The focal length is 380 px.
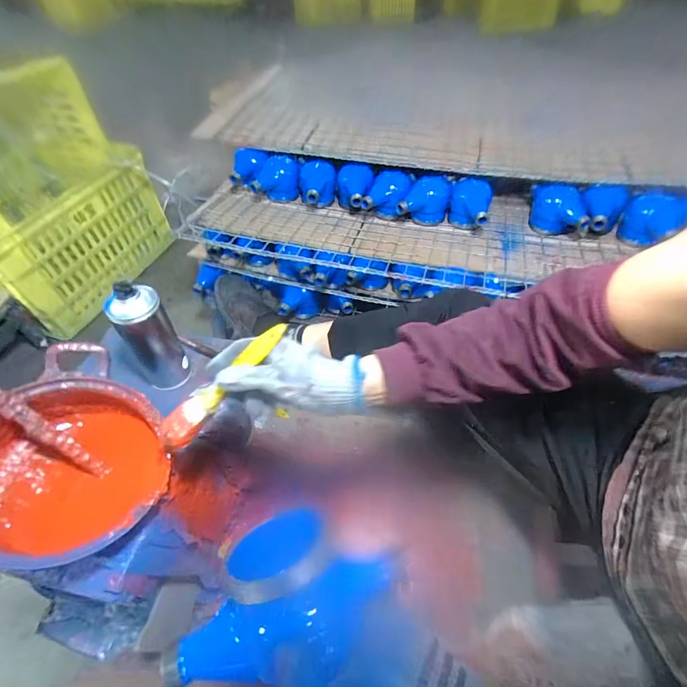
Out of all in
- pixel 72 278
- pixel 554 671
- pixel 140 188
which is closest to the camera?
pixel 554 671

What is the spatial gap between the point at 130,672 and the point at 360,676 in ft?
1.588

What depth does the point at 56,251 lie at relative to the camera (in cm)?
90.4

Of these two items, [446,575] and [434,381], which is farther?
[446,575]

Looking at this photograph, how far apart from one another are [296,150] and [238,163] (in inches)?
5.35

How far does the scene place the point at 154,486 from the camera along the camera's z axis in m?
0.461

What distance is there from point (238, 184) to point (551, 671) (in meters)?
0.908

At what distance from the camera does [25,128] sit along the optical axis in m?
0.909

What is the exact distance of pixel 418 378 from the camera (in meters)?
0.362

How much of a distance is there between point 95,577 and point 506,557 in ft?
2.003

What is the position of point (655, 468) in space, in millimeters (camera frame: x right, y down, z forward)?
(295, 118, 355)

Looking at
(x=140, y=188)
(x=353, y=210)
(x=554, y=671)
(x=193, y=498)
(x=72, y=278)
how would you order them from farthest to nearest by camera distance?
(x=140, y=188) > (x=72, y=278) > (x=353, y=210) > (x=193, y=498) > (x=554, y=671)

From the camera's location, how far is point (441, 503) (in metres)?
0.712

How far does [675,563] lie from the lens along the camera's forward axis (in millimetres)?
254

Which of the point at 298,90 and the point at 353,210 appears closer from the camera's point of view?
the point at 353,210

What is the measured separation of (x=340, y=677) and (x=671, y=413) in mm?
433

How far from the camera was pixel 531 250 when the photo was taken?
0.721m

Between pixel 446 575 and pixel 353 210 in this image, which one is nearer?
pixel 446 575

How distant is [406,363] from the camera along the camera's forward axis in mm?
363

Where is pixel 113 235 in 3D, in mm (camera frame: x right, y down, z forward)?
(-627, -294, 1024)

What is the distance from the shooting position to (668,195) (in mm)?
668

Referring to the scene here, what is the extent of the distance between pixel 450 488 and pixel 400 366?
477 millimetres

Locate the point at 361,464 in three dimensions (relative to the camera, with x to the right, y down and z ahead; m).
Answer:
(0.035, 0.240, 0.741)
